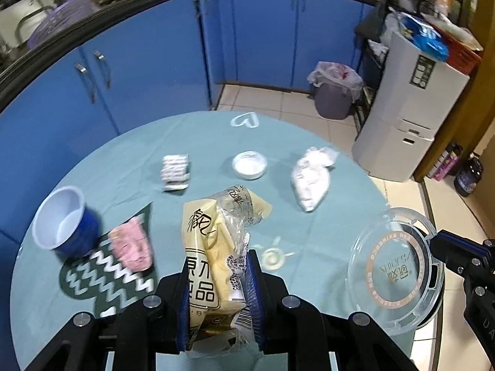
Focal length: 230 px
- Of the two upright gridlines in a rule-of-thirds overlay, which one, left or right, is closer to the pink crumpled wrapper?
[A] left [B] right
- A
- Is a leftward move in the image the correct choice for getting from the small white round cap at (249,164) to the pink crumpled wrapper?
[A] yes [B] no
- A
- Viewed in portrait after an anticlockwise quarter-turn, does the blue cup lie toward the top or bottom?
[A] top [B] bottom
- B
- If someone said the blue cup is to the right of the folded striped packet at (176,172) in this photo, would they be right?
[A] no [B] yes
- A
